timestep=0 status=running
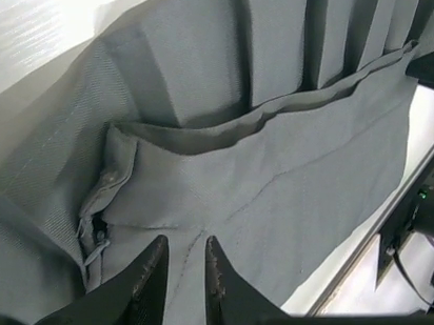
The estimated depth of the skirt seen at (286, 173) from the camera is 270 millimetres.
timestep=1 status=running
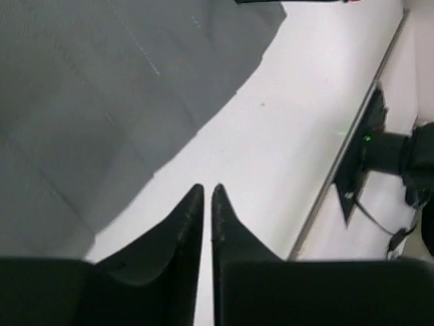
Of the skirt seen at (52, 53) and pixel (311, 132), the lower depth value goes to the skirt seen at (52, 53).
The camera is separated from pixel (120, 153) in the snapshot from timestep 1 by 228 millimetres.
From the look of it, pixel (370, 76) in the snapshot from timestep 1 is 590 millimetres from the camera.
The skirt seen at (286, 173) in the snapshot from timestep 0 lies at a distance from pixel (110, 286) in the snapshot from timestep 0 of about 190 millimetres.
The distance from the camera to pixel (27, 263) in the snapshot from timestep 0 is 162 millimetres.
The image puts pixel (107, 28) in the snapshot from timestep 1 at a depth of 216 millimetres.
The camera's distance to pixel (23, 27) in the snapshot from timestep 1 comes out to 183 millimetres.
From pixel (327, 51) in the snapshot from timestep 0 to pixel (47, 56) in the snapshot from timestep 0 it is 182 millimetres.
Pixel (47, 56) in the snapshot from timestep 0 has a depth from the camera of 157 millimetres.
